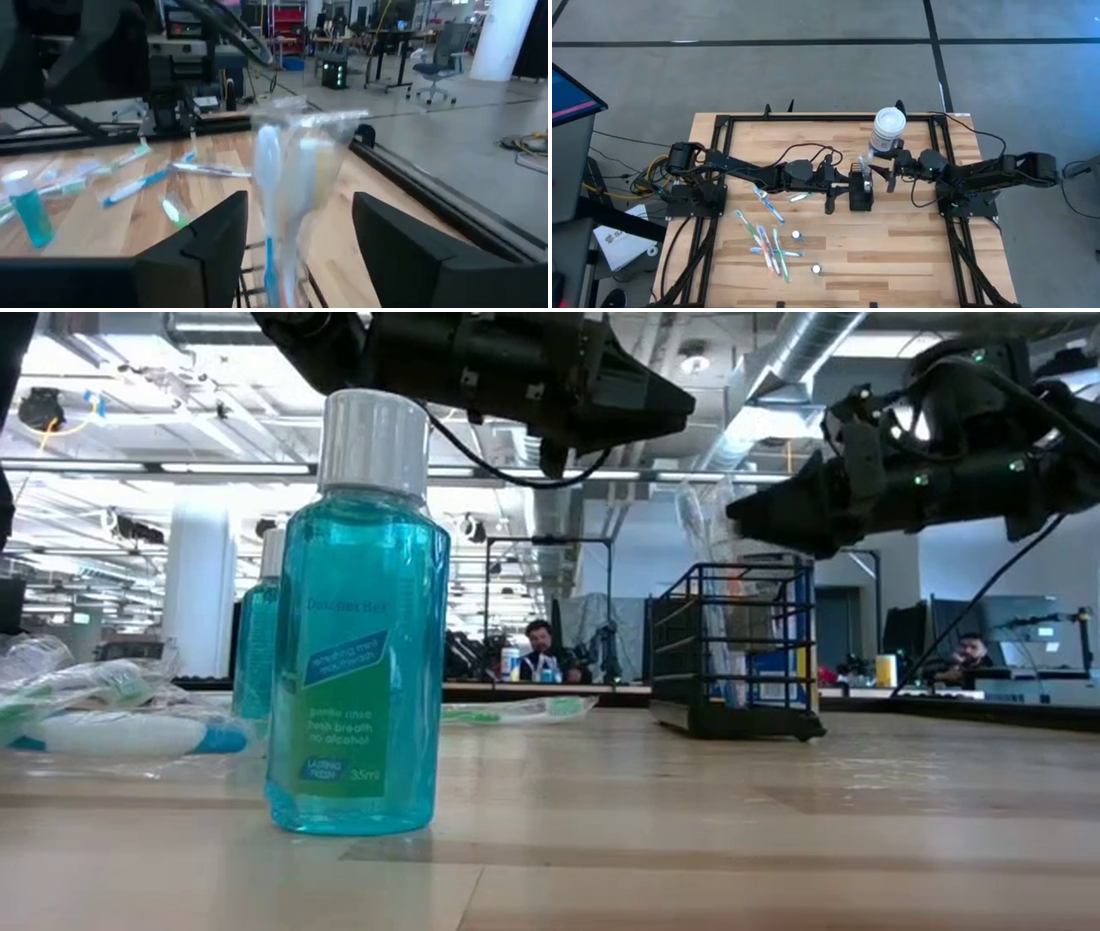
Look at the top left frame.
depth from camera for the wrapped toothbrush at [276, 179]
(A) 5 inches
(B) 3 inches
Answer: A
